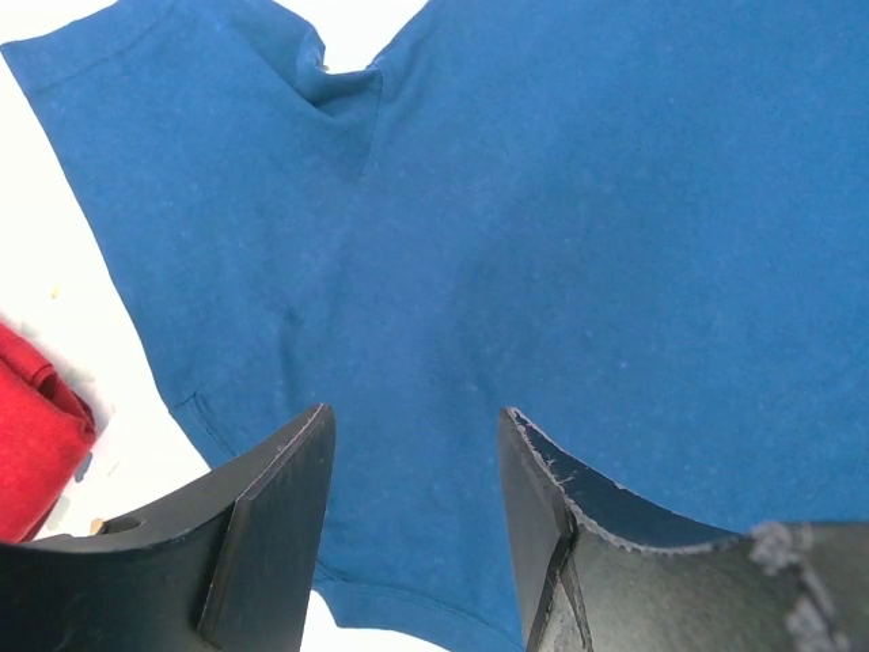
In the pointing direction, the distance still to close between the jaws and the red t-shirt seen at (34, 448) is 35 millimeters.
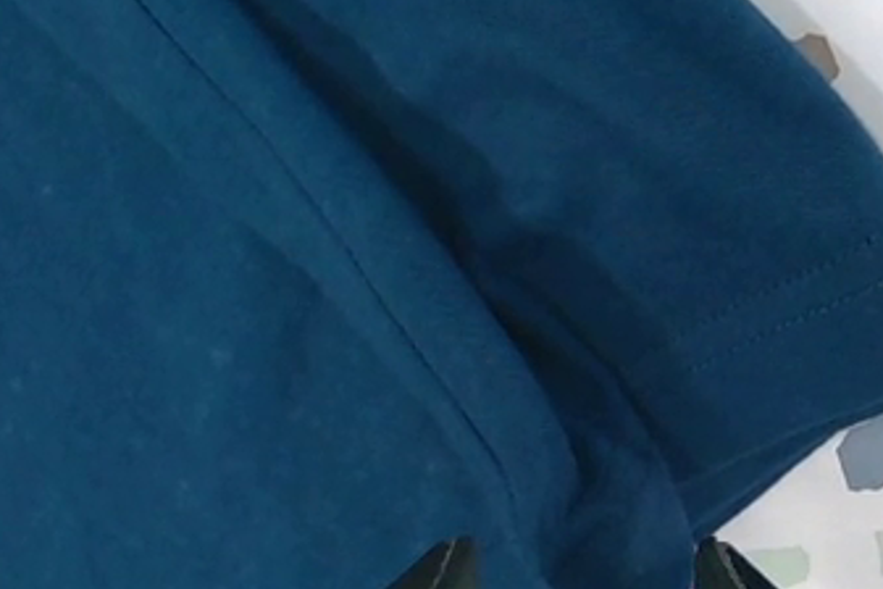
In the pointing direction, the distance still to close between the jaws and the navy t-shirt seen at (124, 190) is 70 millimeters.
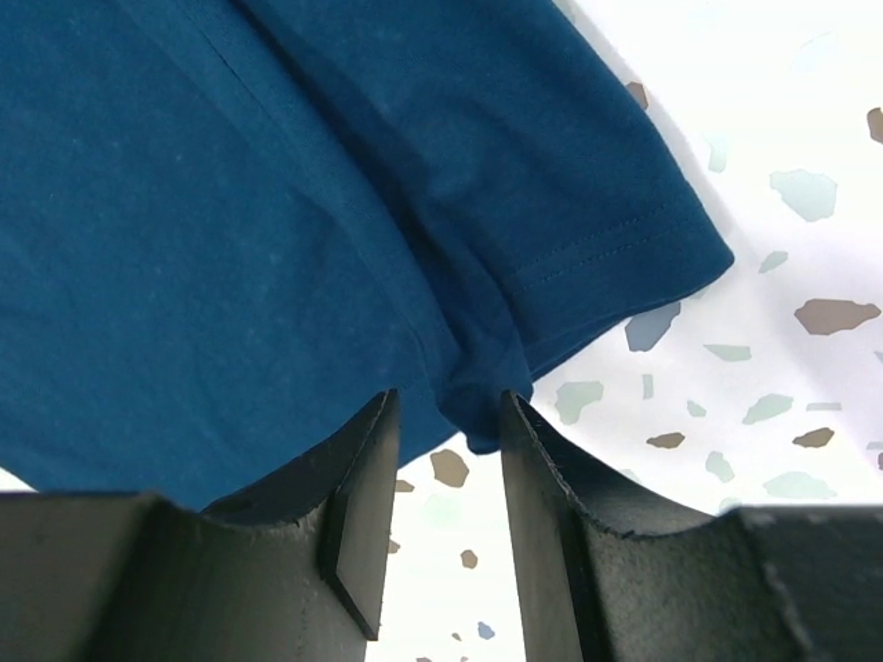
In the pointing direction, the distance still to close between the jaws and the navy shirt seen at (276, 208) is 61 millimeters.
